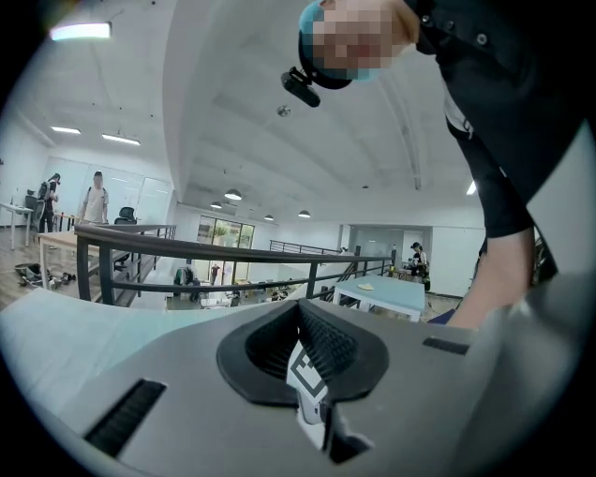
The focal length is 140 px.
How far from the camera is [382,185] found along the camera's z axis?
179.90 inches

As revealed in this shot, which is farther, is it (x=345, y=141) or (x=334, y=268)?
(x=334, y=268)

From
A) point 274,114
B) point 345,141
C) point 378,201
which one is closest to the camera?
point 274,114

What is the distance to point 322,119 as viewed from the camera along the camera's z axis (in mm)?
2351

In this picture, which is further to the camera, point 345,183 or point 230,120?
point 345,183

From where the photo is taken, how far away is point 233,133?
9.232 feet

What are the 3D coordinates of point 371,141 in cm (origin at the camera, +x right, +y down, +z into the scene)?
(175.3, -228.9, 271.6)

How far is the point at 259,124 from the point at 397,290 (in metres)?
3.892

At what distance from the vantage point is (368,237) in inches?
207.87

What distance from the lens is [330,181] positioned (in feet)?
16.149

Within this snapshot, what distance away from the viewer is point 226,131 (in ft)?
8.924

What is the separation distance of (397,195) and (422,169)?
5.216 ft

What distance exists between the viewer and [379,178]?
4.201 m

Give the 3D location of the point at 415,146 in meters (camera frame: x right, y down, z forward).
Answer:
(2.519, -1.947, 2.143)

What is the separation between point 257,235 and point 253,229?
0.369m

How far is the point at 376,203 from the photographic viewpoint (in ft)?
15.896

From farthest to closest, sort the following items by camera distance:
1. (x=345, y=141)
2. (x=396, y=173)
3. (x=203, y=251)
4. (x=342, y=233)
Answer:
(x=342, y=233)
(x=396, y=173)
(x=345, y=141)
(x=203, y=251)

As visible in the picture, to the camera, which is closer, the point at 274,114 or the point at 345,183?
the point at 274,114

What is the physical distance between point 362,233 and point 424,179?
3003mm

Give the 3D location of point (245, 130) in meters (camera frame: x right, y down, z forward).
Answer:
(-1.253, -2.586, 2.758)

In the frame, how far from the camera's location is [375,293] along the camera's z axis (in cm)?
112.5

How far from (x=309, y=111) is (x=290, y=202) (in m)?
4.624

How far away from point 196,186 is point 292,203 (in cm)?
443.1
